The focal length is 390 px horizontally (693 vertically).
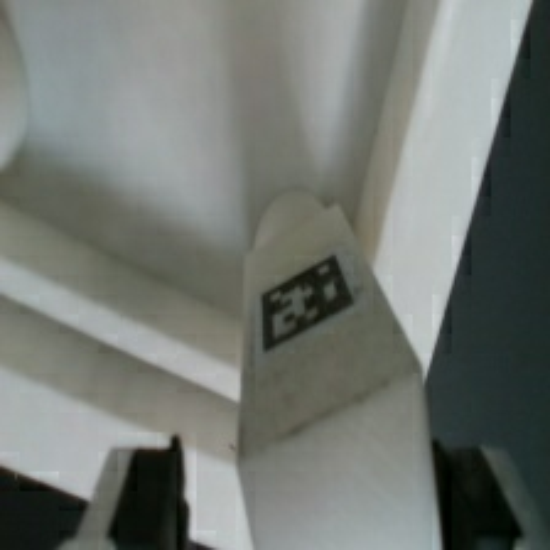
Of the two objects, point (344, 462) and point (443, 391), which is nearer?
point (344, 462)

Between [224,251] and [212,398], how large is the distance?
31mm

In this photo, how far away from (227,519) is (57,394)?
6.2cm

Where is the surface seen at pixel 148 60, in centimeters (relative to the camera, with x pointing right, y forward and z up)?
(-4.4, 13.1, 4.0)

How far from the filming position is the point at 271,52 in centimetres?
13.4

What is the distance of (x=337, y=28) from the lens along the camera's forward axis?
5.28 inches

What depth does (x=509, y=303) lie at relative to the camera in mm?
162

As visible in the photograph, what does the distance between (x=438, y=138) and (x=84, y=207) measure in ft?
0.39

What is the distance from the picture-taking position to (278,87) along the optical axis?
136mm

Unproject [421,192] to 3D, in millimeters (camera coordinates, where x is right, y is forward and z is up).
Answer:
(44, 120, 14)

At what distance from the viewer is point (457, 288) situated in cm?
15.9

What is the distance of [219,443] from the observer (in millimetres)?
134

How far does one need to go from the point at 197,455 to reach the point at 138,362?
29mm

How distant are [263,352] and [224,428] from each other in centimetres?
6.0

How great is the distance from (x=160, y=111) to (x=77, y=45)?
29 millimetres

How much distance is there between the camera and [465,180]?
12.0 cm

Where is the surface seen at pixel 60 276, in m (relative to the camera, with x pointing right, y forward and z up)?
(-0.067, 0.120, -0.001)

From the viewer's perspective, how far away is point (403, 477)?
6.4cm

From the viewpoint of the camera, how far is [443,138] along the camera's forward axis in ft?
0.39

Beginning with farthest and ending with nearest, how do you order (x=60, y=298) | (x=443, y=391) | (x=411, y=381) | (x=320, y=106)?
(x=443, y=391) → (x=320, y=106) → (x=60, y=298) → (x=411, y=381)

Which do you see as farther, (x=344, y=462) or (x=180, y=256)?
(x=180, y=256)

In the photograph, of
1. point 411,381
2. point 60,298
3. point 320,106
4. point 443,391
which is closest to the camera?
point 411,381
